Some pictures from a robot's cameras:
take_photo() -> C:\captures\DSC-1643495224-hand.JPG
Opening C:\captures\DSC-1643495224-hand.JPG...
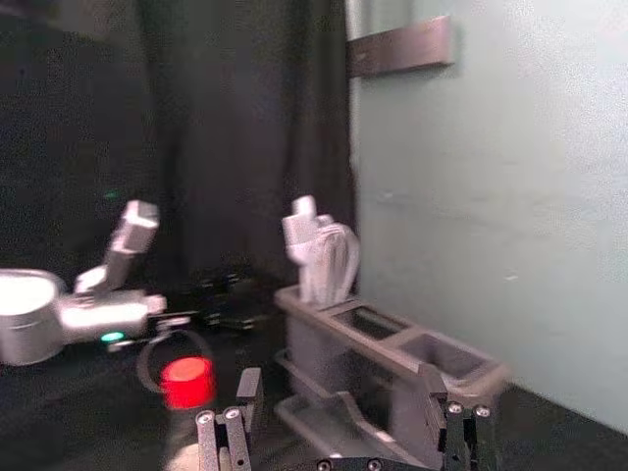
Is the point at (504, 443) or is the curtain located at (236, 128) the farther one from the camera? The curtain located at (236, 128), it's more distant.
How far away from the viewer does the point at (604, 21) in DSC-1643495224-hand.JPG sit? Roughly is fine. The camera is 610 mm from the point at (604, 21) in DSC-1643495224-hand.JPG.
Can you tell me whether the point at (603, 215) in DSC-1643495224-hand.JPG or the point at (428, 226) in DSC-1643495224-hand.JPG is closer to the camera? The point at (603, 215) in DSC-1643495224-hand.JPG, by the look of it.
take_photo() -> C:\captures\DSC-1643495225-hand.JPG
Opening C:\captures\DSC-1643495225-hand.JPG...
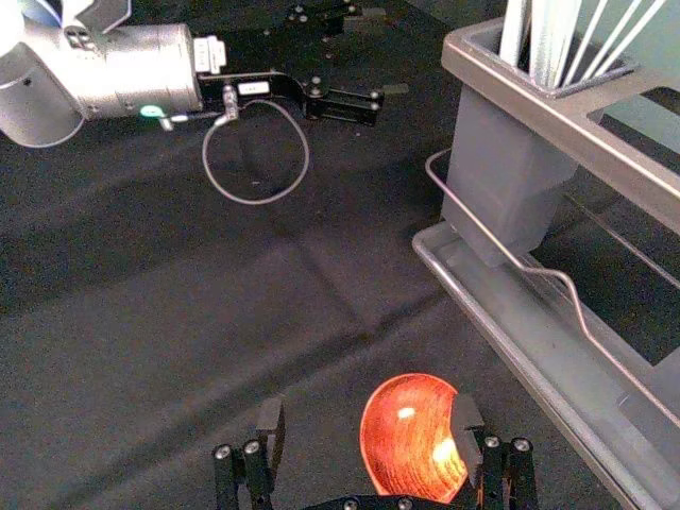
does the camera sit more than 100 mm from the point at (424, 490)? yes
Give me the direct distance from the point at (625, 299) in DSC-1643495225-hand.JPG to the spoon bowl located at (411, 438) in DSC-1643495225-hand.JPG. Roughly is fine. Roughly 196 mm in a straight line.
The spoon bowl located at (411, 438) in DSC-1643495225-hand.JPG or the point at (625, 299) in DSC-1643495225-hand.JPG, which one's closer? It looks like the spoon bowl located at (411, 438) in DSC-1643495225-hand.JPG is nearer.
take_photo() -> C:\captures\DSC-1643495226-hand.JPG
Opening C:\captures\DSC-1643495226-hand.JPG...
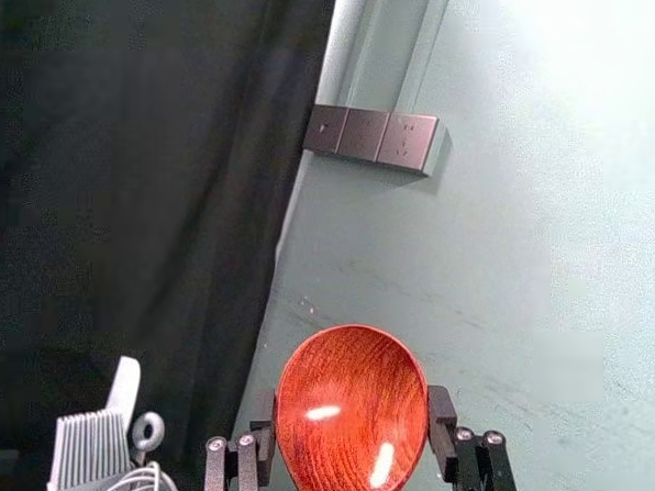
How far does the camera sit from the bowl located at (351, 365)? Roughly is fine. Approximately 169 mm.
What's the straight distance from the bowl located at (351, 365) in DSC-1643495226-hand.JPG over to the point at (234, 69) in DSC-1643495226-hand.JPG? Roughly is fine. Looks like 708 mm.
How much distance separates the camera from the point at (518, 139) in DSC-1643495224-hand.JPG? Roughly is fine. 739 mm from the camera.
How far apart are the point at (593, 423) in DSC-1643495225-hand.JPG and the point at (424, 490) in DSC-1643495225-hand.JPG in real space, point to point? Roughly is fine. The distance is about 110 mm.
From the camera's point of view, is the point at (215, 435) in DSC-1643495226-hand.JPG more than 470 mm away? yes
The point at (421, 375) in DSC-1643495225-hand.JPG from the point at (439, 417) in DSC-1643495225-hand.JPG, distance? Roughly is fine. Looks like 24 mm.
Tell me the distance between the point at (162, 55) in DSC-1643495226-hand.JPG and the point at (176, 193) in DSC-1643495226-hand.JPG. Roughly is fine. ~227 mm
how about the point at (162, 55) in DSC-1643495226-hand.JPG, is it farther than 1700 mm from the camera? no
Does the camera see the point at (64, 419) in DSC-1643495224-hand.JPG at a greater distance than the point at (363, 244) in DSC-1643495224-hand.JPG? no
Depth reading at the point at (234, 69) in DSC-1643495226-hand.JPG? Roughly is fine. It's about 756 mm away.
